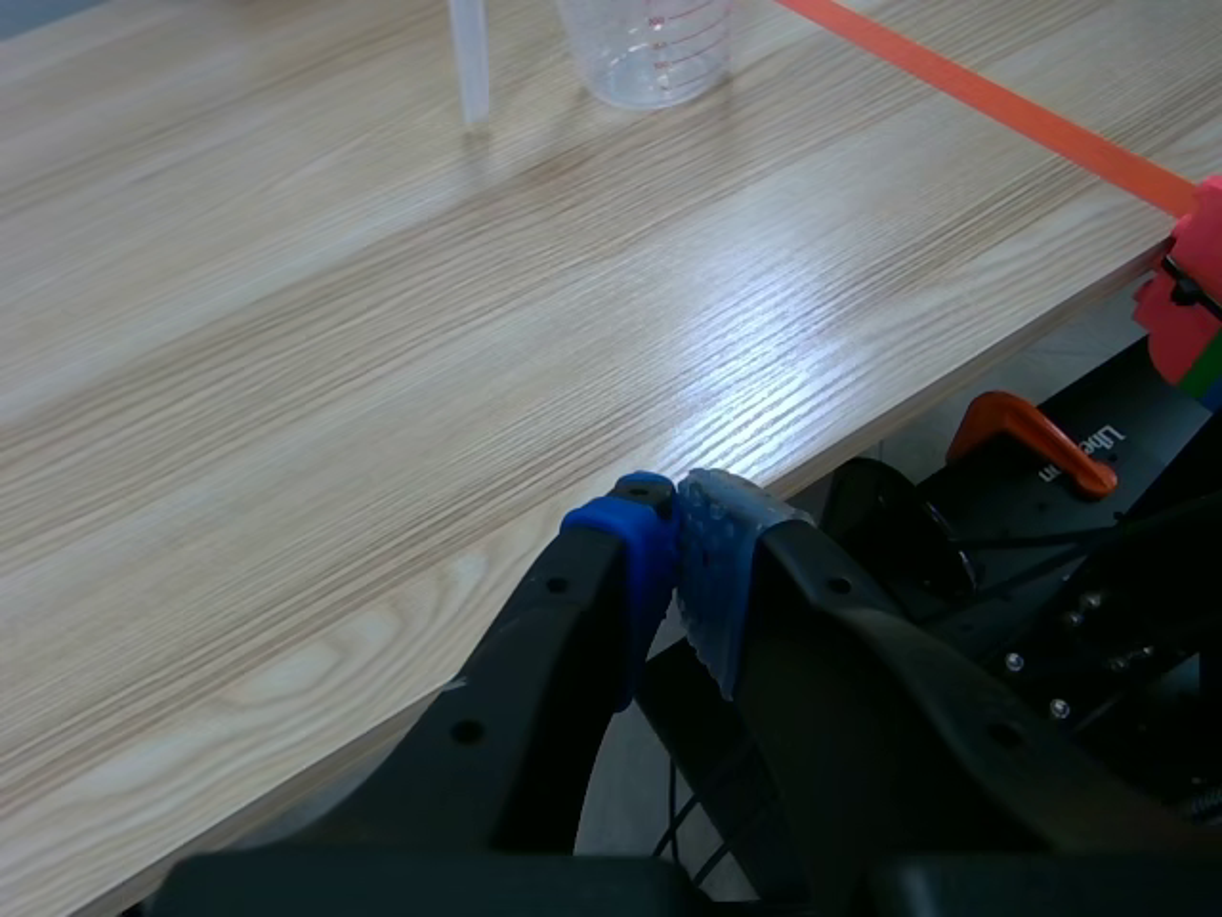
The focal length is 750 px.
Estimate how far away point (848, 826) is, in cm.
7.9
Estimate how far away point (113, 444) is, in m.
0.29
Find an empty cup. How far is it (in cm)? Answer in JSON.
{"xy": [650, 42], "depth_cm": 32.2}
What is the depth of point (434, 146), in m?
0.37
